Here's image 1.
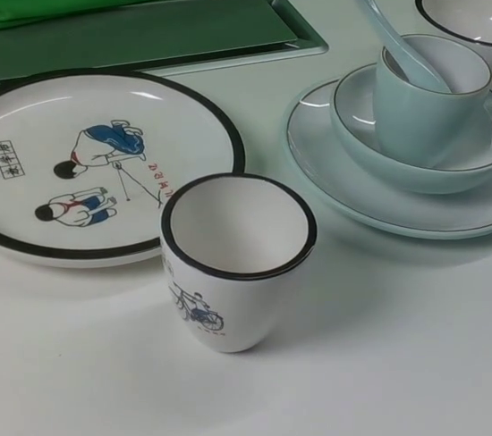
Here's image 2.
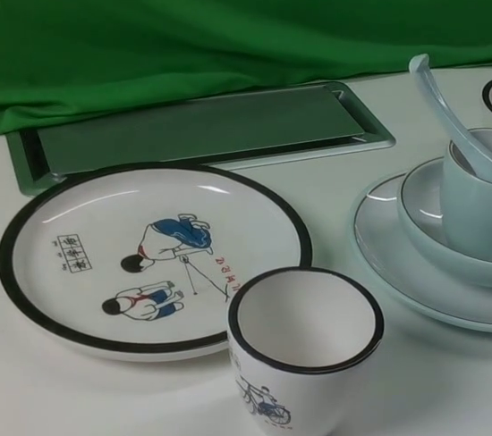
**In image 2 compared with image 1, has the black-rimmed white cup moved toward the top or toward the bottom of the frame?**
toward the bottom

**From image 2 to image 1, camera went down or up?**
down

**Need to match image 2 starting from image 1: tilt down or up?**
up

